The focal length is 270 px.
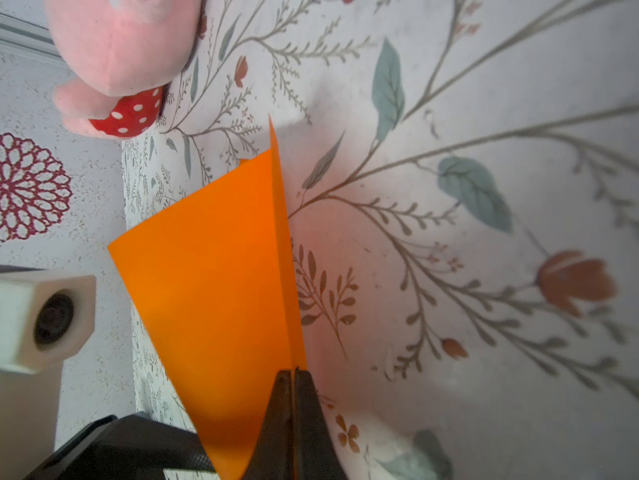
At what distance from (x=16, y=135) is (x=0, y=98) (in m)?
0.058

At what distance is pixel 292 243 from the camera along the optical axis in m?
0.125

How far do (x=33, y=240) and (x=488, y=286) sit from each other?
64.5cm

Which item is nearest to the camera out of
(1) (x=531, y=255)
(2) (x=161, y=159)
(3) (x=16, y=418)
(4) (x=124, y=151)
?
(1) (x=531, y=255)

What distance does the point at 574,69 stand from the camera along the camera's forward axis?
59 millimetres

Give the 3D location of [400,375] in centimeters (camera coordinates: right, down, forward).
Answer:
(2.6, 4.1, 9.0)

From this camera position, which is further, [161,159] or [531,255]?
[161,159]

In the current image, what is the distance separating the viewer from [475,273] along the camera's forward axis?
7.4 centimetres

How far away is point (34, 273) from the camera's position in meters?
0.095

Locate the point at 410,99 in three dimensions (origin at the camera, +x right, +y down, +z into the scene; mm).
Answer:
(27, -40, 83)

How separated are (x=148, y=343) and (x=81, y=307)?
0.314 meters

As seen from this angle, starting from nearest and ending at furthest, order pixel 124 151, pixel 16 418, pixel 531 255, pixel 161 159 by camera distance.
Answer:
pixel 531 255 → pixel 16 418 → pixel 161 159 → pixel 124 151

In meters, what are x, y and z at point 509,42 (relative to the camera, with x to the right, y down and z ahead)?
(0.044, -0.043, 0.066)

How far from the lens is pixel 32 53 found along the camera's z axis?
41.9cm

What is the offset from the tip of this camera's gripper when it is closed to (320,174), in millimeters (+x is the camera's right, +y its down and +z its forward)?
(10, -74, 16)

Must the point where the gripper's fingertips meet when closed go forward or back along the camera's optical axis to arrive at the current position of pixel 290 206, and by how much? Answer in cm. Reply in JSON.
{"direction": "forward", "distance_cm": 2.9}

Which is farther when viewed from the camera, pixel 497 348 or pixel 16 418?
pixel 16 418

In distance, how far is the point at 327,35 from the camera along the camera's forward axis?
0.104 metres

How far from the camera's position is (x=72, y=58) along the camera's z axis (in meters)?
0.150

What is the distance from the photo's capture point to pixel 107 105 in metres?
0.194

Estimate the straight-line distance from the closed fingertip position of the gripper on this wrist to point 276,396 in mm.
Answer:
17

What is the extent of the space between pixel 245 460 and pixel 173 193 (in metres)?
0.218

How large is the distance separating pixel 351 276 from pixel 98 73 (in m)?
0.199

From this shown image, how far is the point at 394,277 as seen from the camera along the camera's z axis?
9.0 centimetres

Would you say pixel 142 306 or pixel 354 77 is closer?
pixel 354 77

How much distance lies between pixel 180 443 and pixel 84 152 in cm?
58.5

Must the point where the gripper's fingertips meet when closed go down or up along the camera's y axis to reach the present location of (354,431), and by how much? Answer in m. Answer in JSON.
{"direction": "down", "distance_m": 0.020}
